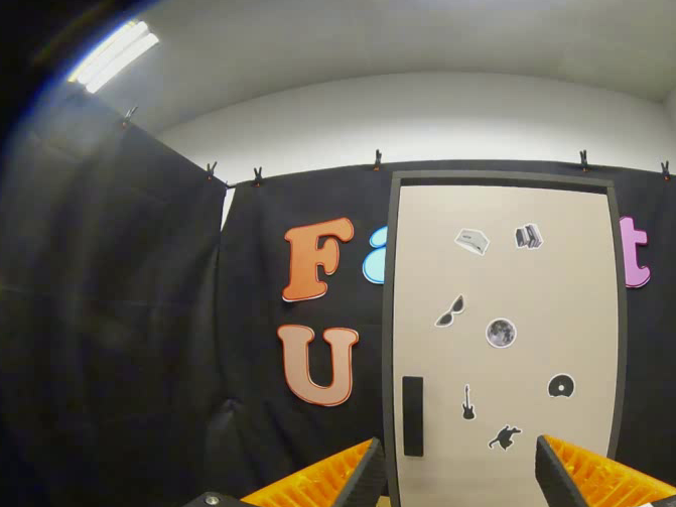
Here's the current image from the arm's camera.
camera to the shoe cabinet seen at [504, 373] distance pls
(in centimetres) No need to be exact. Just the number.

37

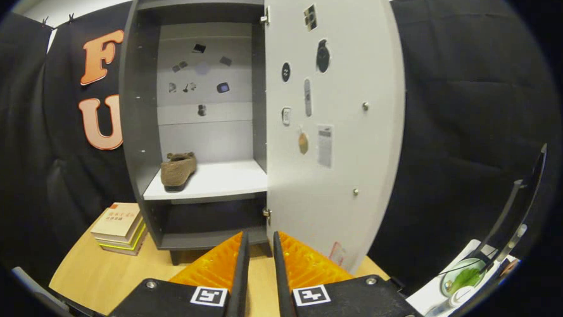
camera to the point at [116, 42] distance pls
(in centimetres) No need to be exact. Just the number.

60

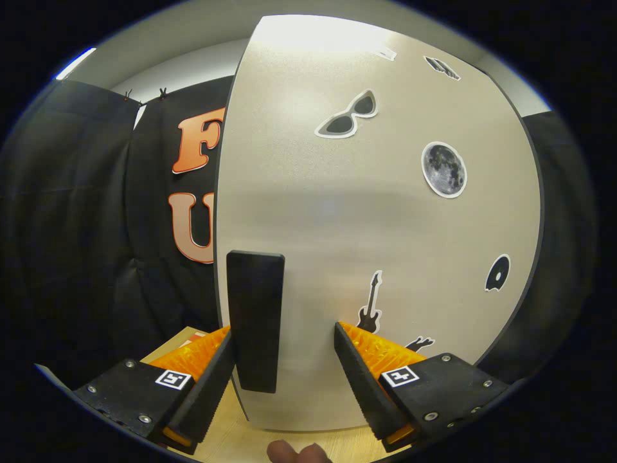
camera to the point at [205, 133] distance pls
(in centimetres) No need to be exact. Just the number.

66

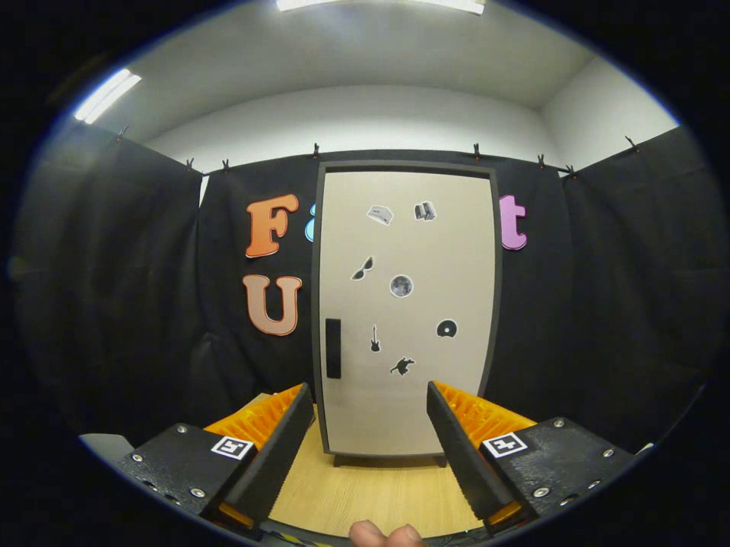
camera to the shoe cabinet seen at [411, 228] distance pls
(in centimetres) No need to be exact. Just the number.

44

